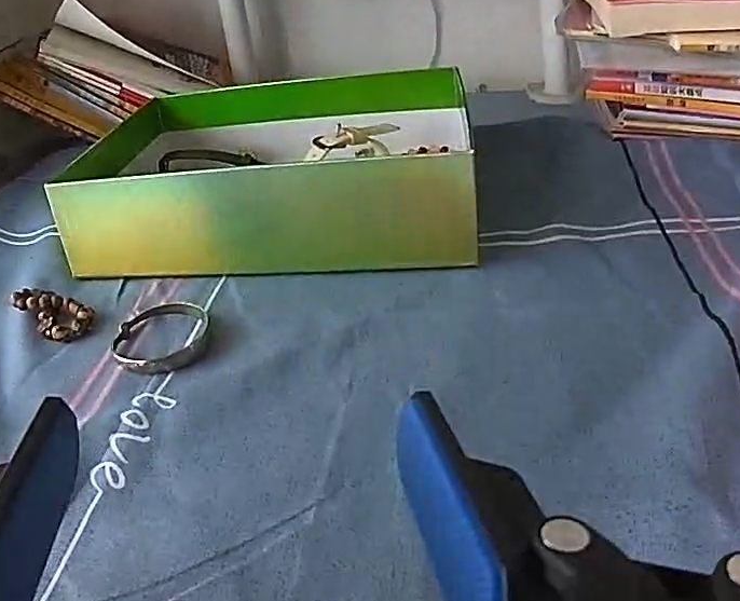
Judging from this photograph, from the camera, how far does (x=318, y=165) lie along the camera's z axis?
1.215ft

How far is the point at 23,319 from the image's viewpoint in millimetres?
392

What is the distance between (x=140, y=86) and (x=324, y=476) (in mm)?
518

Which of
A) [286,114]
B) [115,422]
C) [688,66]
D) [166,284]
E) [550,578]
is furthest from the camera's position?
[286,114]

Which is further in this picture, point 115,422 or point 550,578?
point 115,422

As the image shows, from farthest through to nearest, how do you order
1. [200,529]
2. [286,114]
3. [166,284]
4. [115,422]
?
[286,114]
[166,284]
[115,422]
[200,529]

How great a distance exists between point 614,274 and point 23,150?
0.66 meters

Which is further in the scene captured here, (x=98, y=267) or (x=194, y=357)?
(x=98, y=267)

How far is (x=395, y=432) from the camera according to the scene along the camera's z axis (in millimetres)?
291

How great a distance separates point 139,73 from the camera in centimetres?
62.2

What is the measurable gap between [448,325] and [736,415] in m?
0.16

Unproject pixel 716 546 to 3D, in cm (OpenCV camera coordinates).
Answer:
(13.4, 9.3, 21.5)

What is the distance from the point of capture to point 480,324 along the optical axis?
0.35 meters

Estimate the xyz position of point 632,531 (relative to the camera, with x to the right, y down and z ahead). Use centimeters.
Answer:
(10.2, 8.8, 22.9)

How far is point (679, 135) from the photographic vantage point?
519mm

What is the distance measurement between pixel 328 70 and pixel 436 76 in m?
0.27

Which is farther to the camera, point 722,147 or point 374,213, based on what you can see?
point 722,147

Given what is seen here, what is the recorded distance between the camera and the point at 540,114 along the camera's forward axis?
0.63 metres

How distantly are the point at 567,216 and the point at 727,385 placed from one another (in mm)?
188

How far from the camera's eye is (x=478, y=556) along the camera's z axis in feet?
0.27

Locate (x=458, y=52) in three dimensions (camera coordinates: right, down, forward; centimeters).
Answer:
(11.1, -28.3, 73.3)

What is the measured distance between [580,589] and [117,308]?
0.38 m

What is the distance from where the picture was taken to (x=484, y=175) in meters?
0.51
